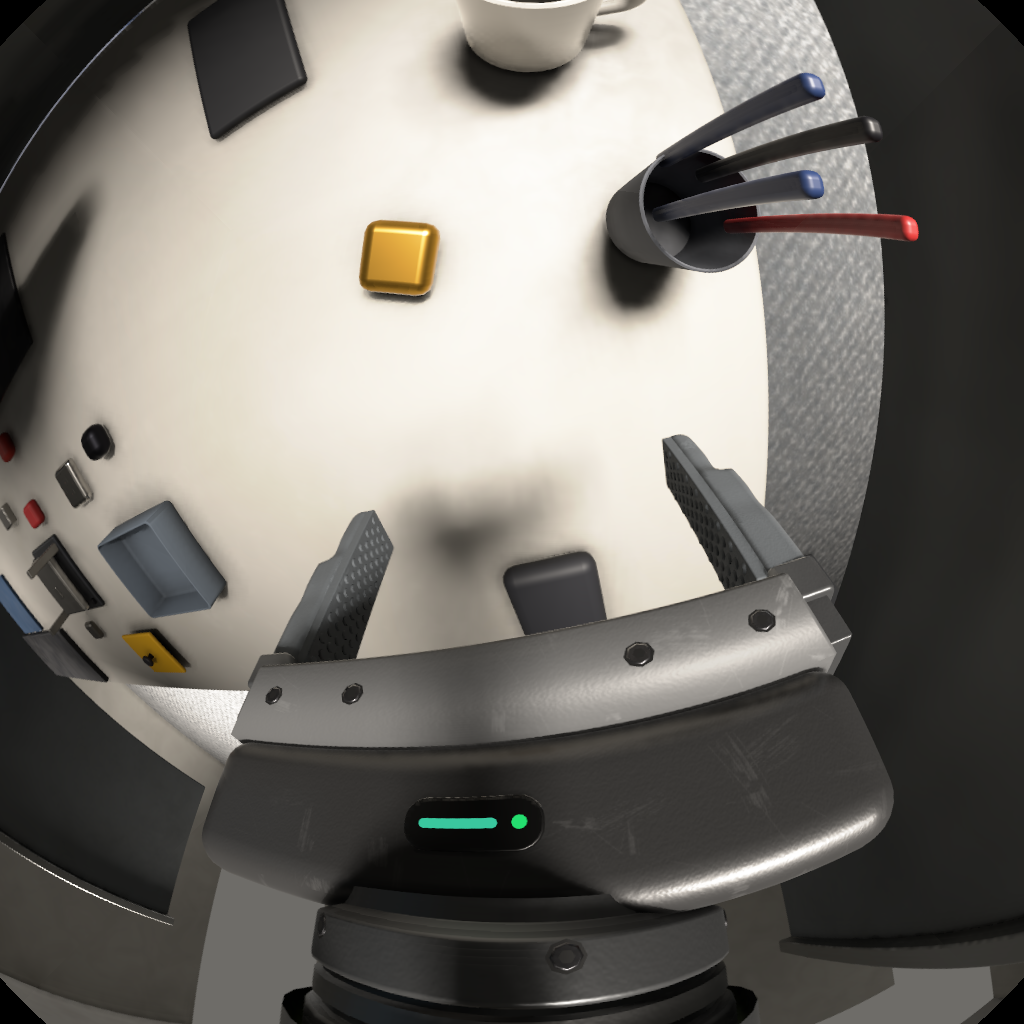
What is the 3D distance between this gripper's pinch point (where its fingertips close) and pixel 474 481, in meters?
0.198

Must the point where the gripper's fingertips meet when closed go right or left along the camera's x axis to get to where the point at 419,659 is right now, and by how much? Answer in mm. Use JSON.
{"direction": "left", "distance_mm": 19}

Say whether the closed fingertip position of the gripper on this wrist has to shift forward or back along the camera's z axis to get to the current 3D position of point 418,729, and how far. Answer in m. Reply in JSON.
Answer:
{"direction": "back", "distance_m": 0.096}

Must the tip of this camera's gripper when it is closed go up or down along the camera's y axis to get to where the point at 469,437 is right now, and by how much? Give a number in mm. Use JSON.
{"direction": "up", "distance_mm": 53}

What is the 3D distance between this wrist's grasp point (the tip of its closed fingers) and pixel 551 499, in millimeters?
207

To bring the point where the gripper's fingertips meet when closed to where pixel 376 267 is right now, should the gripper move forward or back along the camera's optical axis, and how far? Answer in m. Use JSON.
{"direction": "forward", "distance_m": 0.076}

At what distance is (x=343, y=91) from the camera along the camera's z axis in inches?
6.63

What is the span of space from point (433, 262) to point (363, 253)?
4.8 centimetres

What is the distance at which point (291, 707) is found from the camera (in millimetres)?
67

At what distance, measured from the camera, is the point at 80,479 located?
0.330 metres

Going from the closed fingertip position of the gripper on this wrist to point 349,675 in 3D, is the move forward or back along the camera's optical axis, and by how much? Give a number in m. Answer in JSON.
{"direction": "back", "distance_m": 0.083}

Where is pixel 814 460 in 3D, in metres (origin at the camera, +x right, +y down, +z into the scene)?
(1.013, -0.172, 1.136)

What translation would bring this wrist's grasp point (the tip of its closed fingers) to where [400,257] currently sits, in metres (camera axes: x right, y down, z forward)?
(-0.074, -0.158, 0.073)

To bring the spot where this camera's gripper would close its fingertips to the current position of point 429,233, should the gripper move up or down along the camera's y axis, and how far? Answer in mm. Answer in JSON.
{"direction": "up", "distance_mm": 171}

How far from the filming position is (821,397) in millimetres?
1014

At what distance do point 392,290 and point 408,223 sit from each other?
0.047 m

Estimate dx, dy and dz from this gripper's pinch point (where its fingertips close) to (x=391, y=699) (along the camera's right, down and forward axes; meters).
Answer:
(-0.023, 0.038, -0.090)

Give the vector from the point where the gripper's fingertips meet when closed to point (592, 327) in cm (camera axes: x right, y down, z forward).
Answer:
(5.6, -12.7, 12.2)

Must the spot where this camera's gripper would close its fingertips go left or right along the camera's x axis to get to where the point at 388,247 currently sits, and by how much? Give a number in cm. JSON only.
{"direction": "left", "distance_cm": 8.2}

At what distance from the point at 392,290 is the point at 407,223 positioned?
4.7 cm
